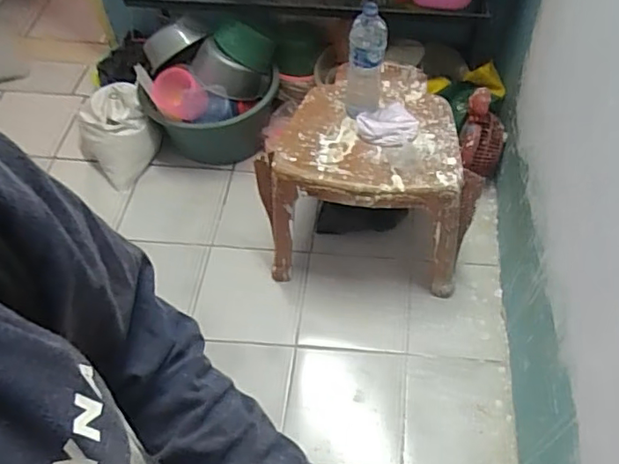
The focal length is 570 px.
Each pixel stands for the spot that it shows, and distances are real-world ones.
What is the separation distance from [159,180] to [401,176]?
974 mm

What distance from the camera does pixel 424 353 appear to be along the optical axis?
1.55 meters

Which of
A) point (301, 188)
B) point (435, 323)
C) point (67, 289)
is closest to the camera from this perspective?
point (67, 289)

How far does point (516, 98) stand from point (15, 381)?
5.865ft

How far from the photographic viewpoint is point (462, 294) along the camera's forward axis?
65.22 inches

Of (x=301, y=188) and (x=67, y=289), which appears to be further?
(x=301, y=188)

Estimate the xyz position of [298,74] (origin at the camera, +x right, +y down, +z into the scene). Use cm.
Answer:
(-3.1, -54.1, 195.6)

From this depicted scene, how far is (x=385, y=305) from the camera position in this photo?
1655mm

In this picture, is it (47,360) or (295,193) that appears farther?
(295,193)

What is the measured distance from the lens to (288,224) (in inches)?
60.47

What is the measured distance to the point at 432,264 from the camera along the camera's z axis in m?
1.59

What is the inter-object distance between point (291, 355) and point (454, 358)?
0.46m

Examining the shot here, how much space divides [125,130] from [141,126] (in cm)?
5.0

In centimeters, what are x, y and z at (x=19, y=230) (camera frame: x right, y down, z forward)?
(-12.3, -0.1, 26.1)

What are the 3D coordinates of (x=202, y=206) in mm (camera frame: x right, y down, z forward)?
(-359, -90, 2013)

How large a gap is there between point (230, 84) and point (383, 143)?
2.104 feet

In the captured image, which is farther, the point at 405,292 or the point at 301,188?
the point at 405,292

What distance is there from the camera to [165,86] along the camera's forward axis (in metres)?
1.88

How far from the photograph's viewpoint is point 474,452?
1.39 metres

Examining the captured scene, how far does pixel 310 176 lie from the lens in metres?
1.37

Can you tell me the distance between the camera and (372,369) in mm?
1559

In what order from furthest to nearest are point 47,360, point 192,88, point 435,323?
point 192,88 > point 435,323 > point 47,360

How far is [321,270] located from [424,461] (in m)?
0.62
